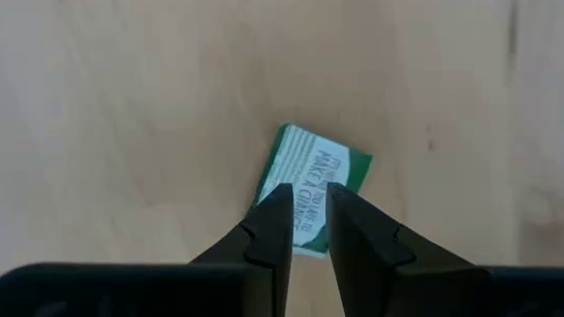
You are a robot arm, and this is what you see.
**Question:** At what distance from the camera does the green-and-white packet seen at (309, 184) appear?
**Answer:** Around 12.4 centimetres.

